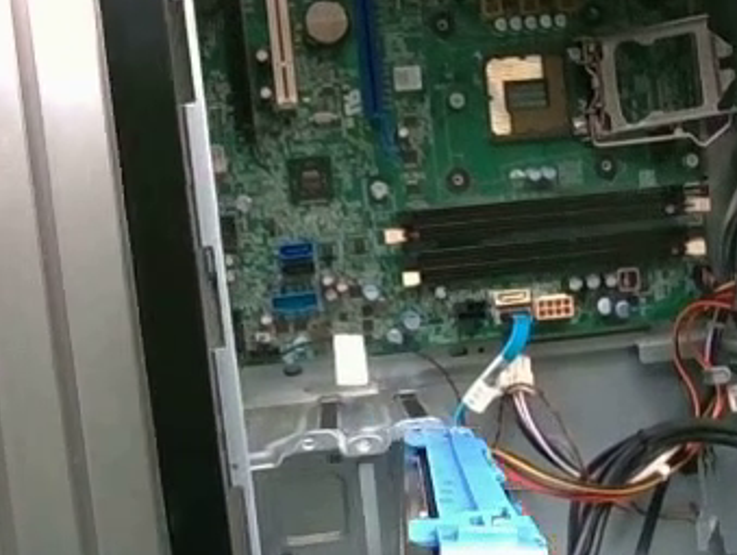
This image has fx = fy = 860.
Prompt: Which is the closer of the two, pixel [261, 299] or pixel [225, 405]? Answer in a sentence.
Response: That would be pixel [225, 405].

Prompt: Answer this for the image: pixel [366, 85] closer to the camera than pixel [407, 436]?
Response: no

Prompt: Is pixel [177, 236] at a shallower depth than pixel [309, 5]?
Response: yes

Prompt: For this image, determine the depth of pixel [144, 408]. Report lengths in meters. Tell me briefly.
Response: Approximately 0.439 metres.

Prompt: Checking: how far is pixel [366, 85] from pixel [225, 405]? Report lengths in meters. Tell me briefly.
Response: Close to 0.205 metres.

